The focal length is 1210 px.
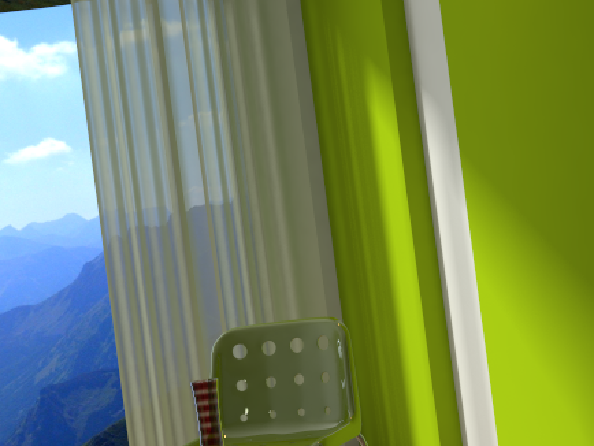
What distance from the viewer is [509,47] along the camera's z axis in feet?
13.8

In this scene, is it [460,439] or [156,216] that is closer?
[460,439]

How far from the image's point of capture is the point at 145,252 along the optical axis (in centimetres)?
547

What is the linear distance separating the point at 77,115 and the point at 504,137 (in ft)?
25.6

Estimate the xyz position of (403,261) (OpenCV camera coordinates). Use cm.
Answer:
(45, 17, 518)

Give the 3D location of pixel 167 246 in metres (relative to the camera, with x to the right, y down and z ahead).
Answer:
(-0.59, 0.11, 5.51)

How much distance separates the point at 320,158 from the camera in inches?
233

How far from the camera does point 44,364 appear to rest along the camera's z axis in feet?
37.4

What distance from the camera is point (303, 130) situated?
5901 mm

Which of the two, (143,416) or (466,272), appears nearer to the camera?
(466,272)

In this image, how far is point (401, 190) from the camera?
5.12 metres

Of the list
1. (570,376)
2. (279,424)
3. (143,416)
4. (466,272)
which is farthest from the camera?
(143,416)

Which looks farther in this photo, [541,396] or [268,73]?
[268,73]

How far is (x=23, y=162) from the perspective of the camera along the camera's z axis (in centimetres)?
1147

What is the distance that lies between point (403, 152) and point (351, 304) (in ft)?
3.23

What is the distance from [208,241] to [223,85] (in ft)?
2.39

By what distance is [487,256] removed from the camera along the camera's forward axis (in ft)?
14.7

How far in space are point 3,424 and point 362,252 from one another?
6709 millimetres

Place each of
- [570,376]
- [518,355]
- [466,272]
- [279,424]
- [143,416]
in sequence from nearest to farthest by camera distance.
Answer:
[279,424] < [570,376] < [518,355] < [466,272] < [143,416]

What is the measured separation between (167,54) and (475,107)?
170 cm

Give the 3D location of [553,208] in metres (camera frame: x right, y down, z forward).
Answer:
(0.84, -0.05, 4.05)

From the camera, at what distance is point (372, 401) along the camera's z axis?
5651 mm

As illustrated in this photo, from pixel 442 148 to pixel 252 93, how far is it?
1138 mm
